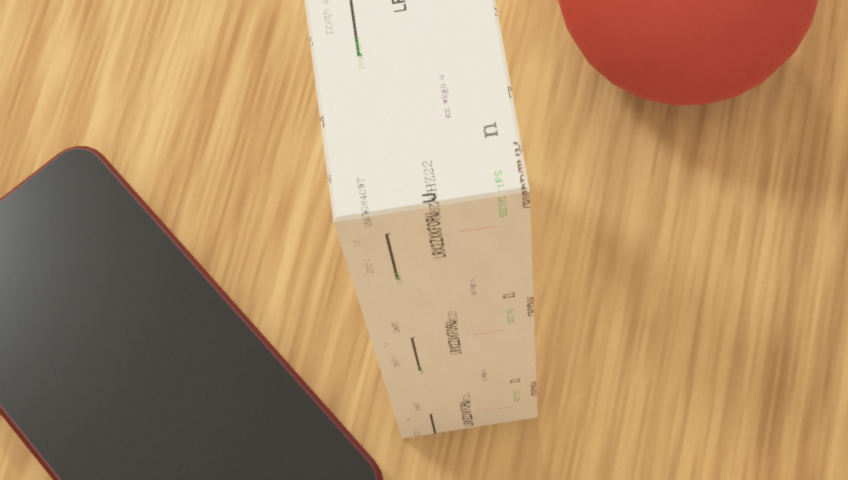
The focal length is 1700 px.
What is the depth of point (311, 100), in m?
0.561
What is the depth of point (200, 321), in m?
0.526
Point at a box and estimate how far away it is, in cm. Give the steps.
Position in the image: (430, 203)
Opposite edges: (334, 221), (529, 196)
Size in the image = √((529 − 334)² + (221 − 196)²) = 197 px
Real size ≈ 4.1 cm
Depth = focal length × real size ÷ size in the image = 1700 × 4.1 ÷ 197 = 35.4 cm
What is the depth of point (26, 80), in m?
0.571
